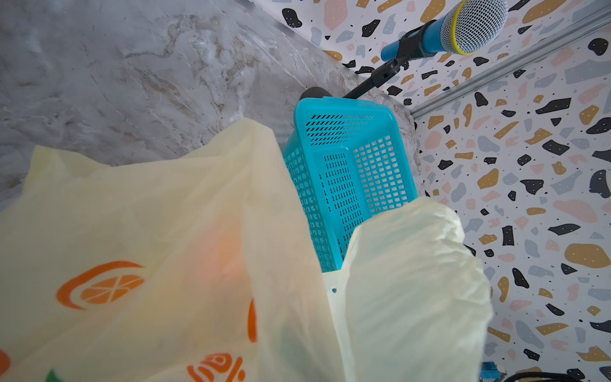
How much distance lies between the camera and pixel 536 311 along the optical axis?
22.19 inches

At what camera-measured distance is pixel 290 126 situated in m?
0.384

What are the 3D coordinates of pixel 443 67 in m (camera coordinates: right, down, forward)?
(0.399, -0.353, 0.605)

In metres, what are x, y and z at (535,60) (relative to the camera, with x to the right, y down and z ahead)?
(0.624, -0.350, 0.573)

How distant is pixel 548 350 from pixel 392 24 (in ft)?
2.761

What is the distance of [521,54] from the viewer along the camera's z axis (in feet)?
1.888

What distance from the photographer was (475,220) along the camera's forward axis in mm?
662

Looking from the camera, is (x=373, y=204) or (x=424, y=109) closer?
(x=373, y=204)

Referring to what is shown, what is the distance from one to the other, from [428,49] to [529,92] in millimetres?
562

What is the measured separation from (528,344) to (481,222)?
1.034ft

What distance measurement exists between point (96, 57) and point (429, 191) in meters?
0.862

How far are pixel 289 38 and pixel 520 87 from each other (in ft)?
2.156

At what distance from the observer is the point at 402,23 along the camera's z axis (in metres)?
0.467

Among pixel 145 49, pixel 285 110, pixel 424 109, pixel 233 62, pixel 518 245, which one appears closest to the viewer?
pixel 145 49

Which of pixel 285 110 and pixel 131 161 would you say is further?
pixel 285 110

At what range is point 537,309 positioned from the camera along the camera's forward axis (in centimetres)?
56.2

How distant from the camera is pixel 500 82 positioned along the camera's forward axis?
62.6 cm

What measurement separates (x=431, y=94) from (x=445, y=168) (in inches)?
9.24

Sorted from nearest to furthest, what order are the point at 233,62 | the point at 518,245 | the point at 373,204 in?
the point at 233,62
the point at 373,204
the point at 518,245

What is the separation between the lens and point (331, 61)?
1.680 ft

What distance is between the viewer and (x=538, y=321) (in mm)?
559

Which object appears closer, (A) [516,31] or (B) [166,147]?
(B) [166,147]

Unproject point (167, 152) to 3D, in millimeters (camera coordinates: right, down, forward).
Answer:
(-161, -54, 255)
